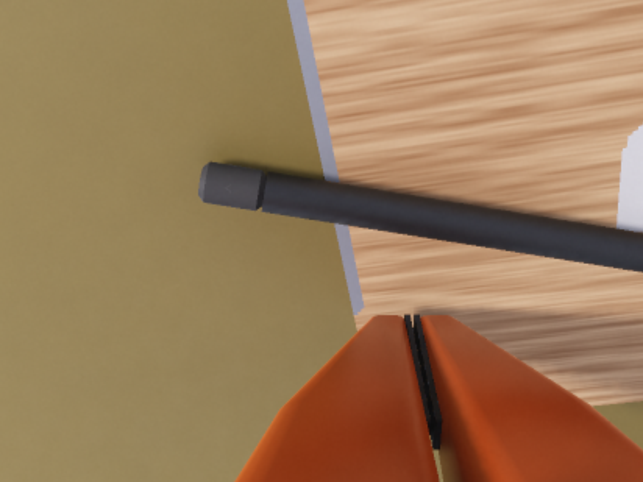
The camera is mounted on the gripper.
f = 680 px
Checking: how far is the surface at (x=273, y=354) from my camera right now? I'd estimate 0.144 metres.
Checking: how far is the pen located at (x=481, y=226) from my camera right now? I'd estimate 0.115 metres.
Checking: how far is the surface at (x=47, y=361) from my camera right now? I'd estimate 0.147 metres.
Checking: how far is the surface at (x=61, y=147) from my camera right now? I'd estimate 0.115 metres.
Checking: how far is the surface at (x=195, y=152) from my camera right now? I'd estimate 0.115 metres.
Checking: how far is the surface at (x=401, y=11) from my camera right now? I'd estimate 0.099 metres.
